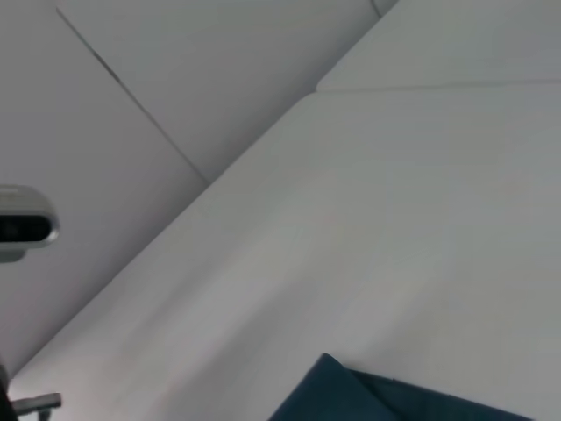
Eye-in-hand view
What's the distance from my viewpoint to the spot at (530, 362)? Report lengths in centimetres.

I'd estimate 28.5 cm.

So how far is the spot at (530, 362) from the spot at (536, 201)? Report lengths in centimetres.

I'd say 12.7 cm.

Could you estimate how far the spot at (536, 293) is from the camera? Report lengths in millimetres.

Depth: 314 mm.

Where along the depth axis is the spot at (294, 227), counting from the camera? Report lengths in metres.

Roughly 0.542 m.

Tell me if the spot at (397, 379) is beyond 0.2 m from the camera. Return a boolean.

true

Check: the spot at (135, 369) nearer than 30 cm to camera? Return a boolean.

false

